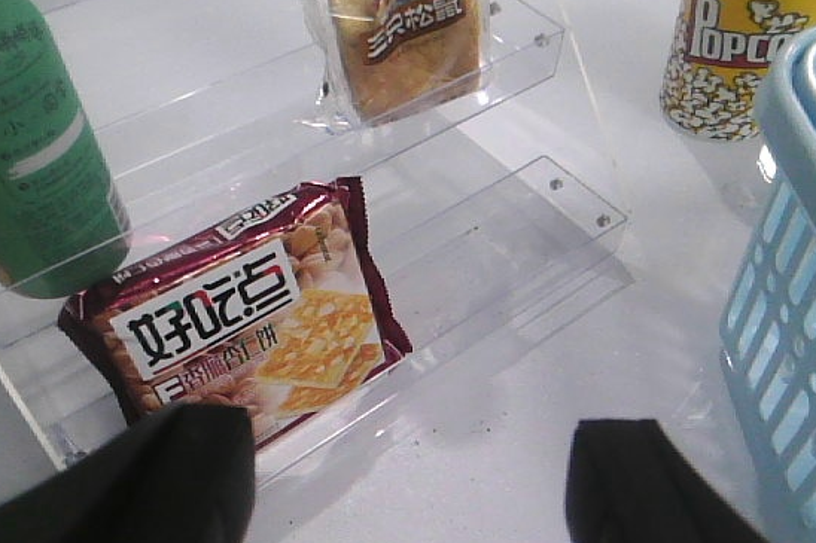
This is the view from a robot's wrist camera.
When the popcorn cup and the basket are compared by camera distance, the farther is the popcorn cup.
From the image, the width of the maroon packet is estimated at 14 centimeters.
